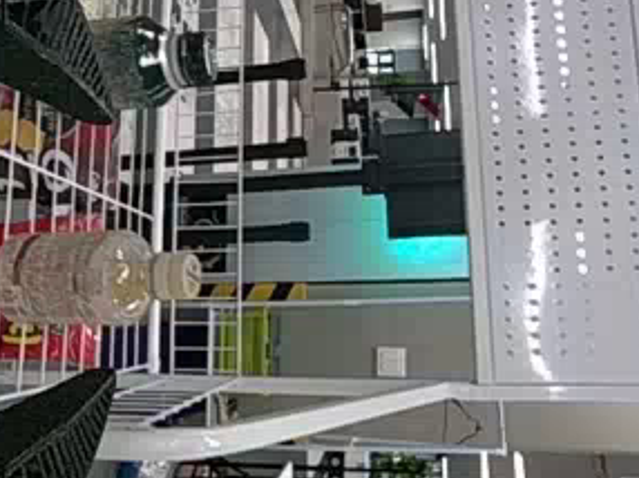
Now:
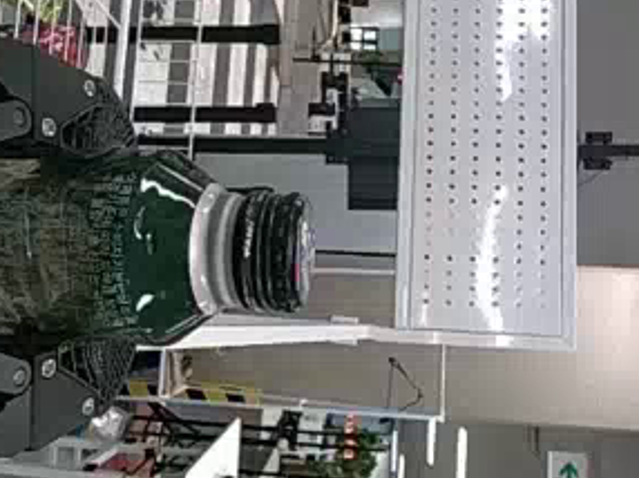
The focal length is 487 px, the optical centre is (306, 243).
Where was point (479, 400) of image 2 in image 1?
[540, 428]
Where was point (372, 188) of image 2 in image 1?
[411, 215]
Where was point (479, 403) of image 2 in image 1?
[541, 432]
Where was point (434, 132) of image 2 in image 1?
[501, 166]
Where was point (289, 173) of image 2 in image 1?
[325, 206]
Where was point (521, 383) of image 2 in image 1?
[585, 407]
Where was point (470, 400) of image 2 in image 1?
[531, 430]
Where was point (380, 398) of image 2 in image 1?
[436, 433]
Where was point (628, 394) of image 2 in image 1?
out of view
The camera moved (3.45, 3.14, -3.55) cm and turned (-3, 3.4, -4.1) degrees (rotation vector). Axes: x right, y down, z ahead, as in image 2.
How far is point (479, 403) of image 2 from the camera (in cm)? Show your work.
Same point in image 1: (541, 432)
Lens distortion: small
Corrected for the turn = (541, 432) rotated by (3, -3.4, 4.1) degrees = (490, 413)
Shift in x = 490 - 479 = 11 px
Pixels from centre = 490 - 306 = 184 px
Depth = (focal length × move right - pixels from centre × move ahead) / shift = (487 × 3.45 - 184 × (-3.55)) / 11 = (1680.15 - (-653.2)) / 11 = 2333.35 / 11 = 212.1 cm
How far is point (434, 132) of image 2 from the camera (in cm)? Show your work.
Same point in image 1: (501, 166)
Lens distortion: small
Corrected for the turn = (501, 166) rotated by (3, -3.4, 4.1) degrees = (476, 155)
Shift in x = 476 - 434 = 42 px
Pixels from centre = 476 - 306 = 170 px
Depth = (focal length × move right - pixels from centre × move ahead) / shift = (487 × 3.45 - 170 × (-3.55)) / 42 = (1680.15 - (-603.5)) / 42 = 2283.65 / 42 = 54.4 cm
